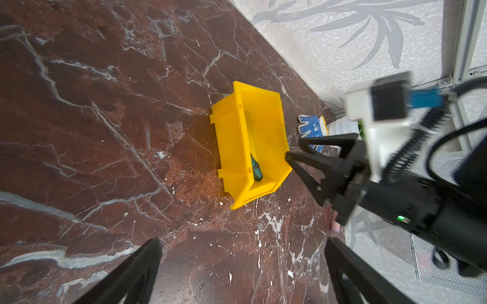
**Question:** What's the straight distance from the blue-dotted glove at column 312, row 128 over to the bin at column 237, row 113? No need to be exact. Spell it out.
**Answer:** Forty-three centimetres

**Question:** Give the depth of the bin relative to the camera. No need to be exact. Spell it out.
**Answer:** Twenty-five centimetres

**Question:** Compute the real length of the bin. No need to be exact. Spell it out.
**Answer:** Nineteen centimetres

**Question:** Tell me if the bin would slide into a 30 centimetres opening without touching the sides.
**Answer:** Yes

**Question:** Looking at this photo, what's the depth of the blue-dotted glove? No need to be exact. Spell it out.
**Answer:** Fifty-nine centimetres

